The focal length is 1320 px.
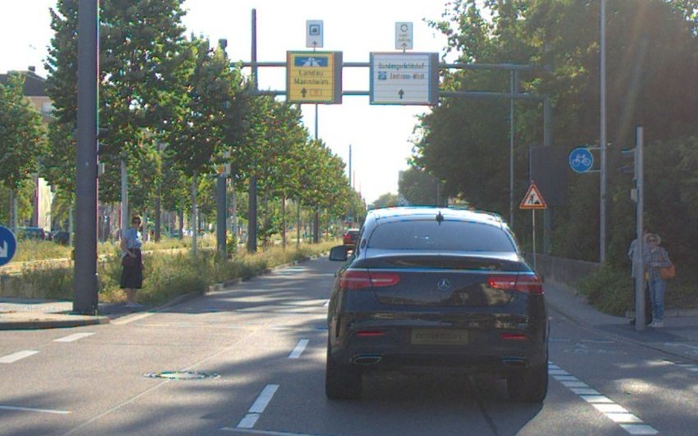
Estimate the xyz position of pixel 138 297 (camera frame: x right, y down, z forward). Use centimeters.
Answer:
(-411, 149, 2609)

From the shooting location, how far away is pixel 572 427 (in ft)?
34.2

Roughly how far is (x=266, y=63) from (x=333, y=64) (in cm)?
238

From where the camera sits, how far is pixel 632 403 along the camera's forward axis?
1191cm

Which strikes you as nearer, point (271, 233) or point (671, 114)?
point (671, 114)

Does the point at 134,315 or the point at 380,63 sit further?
the point at 380,63

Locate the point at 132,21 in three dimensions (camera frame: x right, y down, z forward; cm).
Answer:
(-460, -400, 2853)

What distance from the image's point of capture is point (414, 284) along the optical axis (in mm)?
10799

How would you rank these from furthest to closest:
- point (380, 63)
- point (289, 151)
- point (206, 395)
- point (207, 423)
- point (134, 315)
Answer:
point (289, 151)
point (380, 63)
point (134, 315)
point (206, 395)
point (207, 423)

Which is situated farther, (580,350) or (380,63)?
(380,63)

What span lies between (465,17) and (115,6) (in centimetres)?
4526

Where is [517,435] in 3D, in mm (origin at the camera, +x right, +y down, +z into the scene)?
(1285, 1588, 10076)

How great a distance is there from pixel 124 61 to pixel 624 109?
13.3 metres

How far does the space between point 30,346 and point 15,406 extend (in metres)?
5.87

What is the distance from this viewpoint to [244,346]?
58.4 feet

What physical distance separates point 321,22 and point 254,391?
33.1 meters

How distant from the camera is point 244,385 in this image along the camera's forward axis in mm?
12969

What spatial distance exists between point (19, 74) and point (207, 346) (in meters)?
45.3

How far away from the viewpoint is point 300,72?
44.5 metres

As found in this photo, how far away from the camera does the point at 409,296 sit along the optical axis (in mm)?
10861

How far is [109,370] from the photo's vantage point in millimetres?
14098

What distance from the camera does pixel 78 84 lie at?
28.8 m

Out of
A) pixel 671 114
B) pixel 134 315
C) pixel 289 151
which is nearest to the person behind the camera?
pixel 134 315
